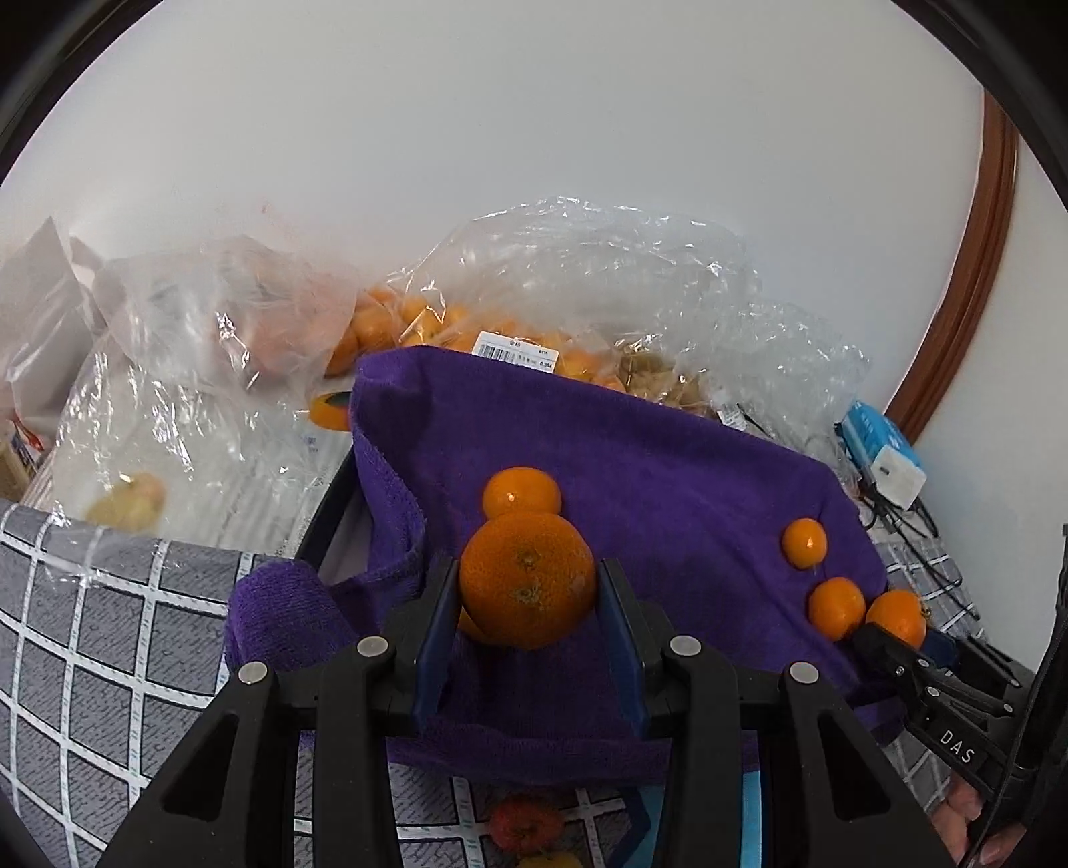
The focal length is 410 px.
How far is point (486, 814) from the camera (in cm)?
9.9
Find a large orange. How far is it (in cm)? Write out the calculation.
Location: (528, 577)
Edges: (459, 580), (595, 580)
Size in pixels = 595 - 459 = 136 px
True size ≈ 3.7 cm
Distance from the camera = focal length × true size / size in pixels = 410 × 3.7 / 136 = 11.2 cm
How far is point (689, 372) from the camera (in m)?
0.298
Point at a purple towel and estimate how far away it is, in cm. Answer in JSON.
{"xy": [691, 501], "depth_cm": 24.1}
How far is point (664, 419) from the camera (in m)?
0.256
